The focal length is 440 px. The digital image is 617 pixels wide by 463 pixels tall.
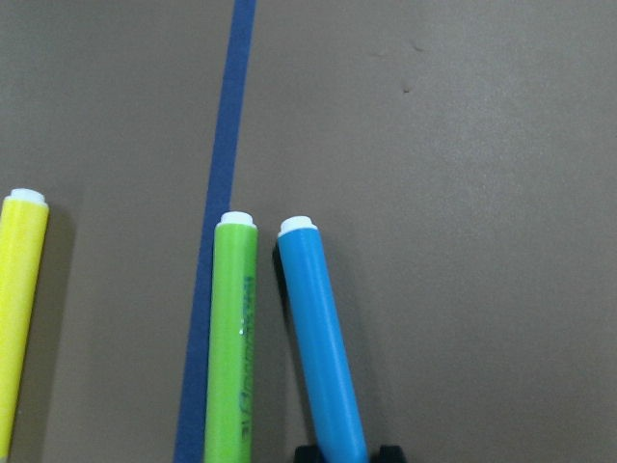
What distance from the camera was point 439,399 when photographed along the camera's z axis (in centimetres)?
15.7

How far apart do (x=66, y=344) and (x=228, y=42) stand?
14.3cm

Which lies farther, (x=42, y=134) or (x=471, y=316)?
(x=42, y=134)

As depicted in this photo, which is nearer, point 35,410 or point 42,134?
point 35,410

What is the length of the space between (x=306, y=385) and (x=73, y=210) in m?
0.12

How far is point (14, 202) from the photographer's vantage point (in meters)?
0.17

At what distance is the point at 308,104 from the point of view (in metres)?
0.19

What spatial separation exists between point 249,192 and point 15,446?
12.7 centimetres

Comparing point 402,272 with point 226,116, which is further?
point 226,116

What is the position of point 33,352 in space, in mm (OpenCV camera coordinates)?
(-105, 47, 170)

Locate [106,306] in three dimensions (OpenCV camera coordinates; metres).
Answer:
(-0.078, 0.030, 0.172)

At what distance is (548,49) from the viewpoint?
18.8cm

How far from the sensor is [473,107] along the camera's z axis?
184 mm

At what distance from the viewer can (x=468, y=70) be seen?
189mm

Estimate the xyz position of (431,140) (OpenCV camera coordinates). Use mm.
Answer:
(50, -37, 182)

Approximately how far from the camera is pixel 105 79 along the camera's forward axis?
0.654 ft

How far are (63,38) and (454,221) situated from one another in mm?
195

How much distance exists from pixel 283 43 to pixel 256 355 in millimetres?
134

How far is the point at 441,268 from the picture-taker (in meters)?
0.17

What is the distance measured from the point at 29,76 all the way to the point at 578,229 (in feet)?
0.80

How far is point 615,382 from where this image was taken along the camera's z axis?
154 mm
